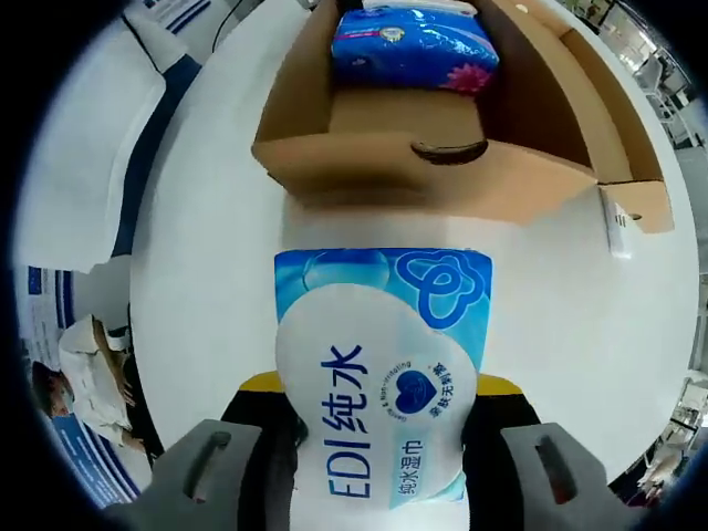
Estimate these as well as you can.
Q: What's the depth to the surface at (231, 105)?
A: Depth: 18.5 centimeters.
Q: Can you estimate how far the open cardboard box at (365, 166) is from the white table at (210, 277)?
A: Best guess: 16.3 centimeters.
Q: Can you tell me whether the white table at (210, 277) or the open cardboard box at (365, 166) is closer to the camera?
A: Should be the open cardboard box.
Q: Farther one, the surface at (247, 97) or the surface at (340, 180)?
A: It's the surface at (247, 97).
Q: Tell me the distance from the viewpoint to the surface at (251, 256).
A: Somewhere near 16.7 centimeters.
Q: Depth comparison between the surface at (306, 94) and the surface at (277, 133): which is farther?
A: The surface at (306, 94) is farther.
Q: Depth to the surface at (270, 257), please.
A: 16.5 centimeters, roughly.
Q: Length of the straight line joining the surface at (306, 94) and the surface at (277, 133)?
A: Roughly 5.3 centimeters.
